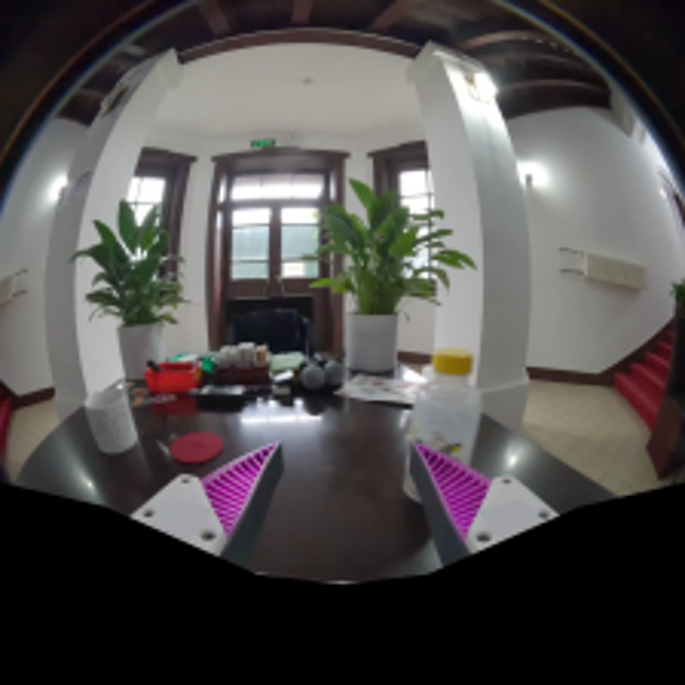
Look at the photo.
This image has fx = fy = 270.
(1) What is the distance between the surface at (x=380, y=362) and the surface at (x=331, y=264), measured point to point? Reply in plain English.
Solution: About 297.6 cm.
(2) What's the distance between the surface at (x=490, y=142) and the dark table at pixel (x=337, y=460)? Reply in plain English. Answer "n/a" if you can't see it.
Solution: Roughly 167.4 cm.
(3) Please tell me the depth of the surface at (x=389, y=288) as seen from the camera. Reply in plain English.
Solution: Approximately 75.5 cm.
